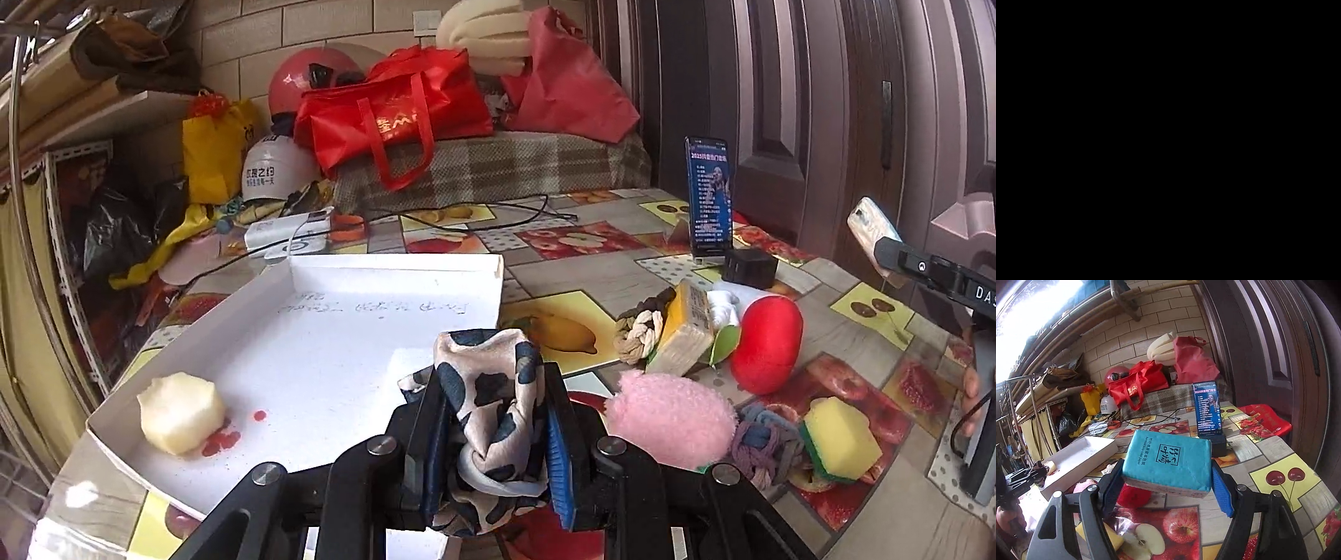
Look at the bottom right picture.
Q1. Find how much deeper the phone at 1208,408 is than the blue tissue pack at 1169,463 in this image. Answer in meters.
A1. Estimated 0.261 metres.

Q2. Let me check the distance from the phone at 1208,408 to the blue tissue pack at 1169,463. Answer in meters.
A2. About 0.296 metres, straight-line.

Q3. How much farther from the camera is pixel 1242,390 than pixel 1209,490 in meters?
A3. Roughly 0.611 metres farther from the camera.

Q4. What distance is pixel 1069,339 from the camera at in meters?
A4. Roughly 0.910 metres.

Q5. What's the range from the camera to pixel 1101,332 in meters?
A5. That's 0.987 metres.

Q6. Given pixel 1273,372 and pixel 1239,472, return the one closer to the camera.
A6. That would be pixel 1239,472.

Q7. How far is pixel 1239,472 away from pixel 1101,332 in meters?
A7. roughly 1.530 metres

